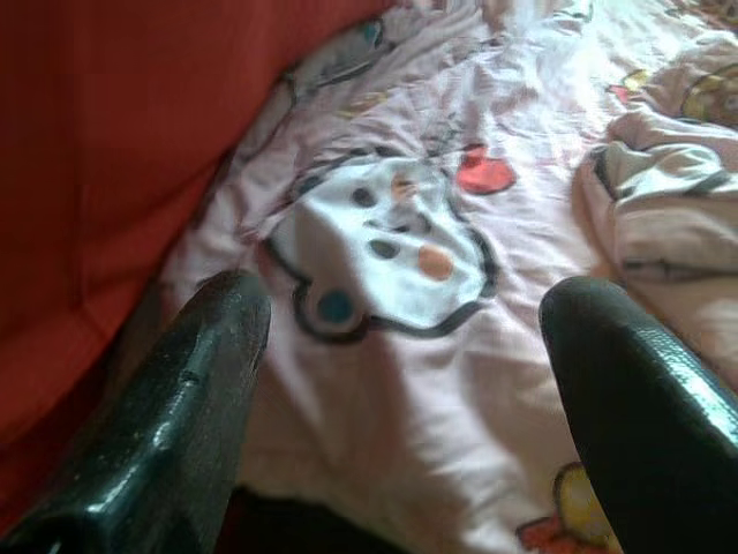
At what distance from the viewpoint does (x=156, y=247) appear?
0.374 metres

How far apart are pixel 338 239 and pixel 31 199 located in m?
0.181

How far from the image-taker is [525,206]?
404 millimetres

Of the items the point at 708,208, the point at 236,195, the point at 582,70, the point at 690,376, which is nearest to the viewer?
the point at 690,376

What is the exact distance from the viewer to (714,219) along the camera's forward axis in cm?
29.5

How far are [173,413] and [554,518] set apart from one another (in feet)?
0.908

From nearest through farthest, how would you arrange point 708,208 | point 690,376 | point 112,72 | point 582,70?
point 690,376 → point 112,72 → point 708,208 → point 582,70

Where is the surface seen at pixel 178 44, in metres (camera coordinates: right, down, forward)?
(-0.092, -0.111, 0.219)

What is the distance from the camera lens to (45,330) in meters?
0.285

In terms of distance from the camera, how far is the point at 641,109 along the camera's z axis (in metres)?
0.418

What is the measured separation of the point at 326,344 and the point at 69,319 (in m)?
0.170

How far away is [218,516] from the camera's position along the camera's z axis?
0.235 feet

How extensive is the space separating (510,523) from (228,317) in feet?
0.833

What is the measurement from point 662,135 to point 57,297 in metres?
0.459

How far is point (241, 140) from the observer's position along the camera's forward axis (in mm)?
483

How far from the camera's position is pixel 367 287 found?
1.023 feet

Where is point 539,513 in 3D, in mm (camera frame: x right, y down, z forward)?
(98, 136, 271)

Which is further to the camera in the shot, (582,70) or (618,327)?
(582,70)

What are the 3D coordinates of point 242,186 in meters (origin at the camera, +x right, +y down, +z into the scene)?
(-0.117, -0.084, 0.423)

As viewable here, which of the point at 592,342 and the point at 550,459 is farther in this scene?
the point at 550,459

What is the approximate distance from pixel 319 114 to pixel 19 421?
0.372m

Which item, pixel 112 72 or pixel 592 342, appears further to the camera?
pixel 112 72

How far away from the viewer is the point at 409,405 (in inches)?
10.93
